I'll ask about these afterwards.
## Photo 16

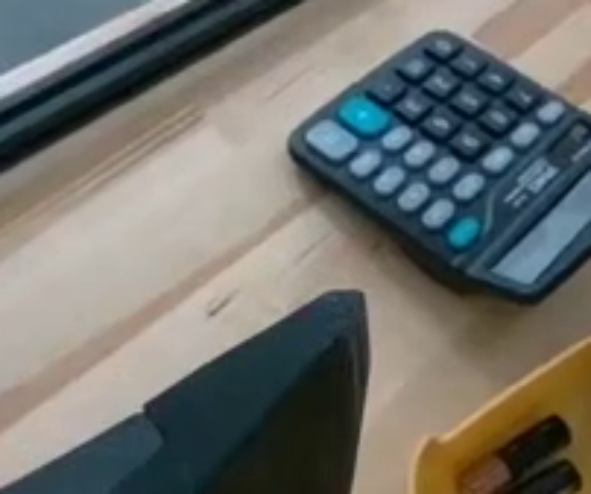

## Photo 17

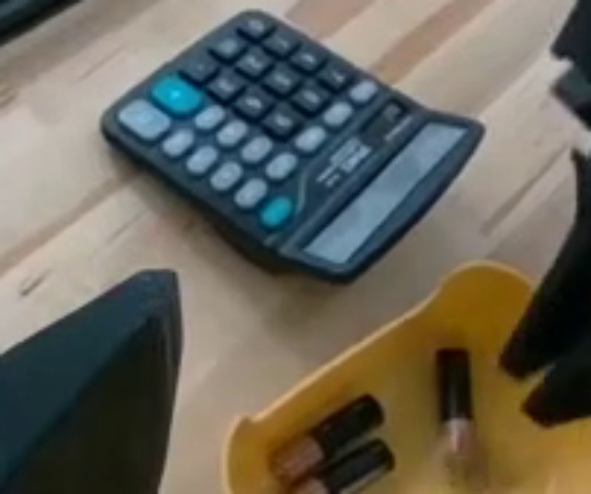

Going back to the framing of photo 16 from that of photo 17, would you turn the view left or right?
left
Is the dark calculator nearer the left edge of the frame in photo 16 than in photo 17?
no
